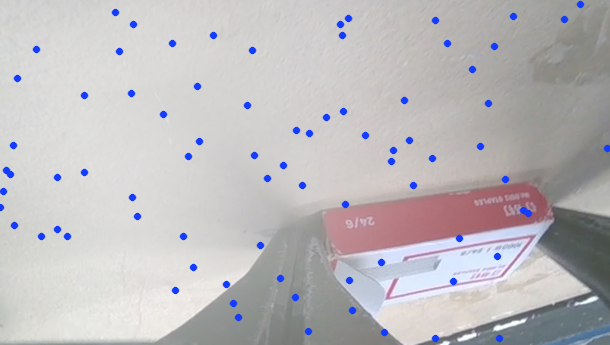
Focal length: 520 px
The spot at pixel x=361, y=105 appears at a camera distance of 4.5 inches.
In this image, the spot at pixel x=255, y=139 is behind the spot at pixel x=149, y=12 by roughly 1.2 inches.
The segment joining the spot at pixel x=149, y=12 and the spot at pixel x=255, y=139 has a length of 1.5 inches.
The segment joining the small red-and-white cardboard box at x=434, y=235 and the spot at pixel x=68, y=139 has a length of 3.7 inches.
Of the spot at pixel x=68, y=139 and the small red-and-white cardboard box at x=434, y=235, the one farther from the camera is the small red-and-white cardboard box at x=434, y=235.
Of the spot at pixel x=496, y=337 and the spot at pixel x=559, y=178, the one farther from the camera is the spot at pixel x=496, y=337.
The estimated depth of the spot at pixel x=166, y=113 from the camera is 4.0 inches.
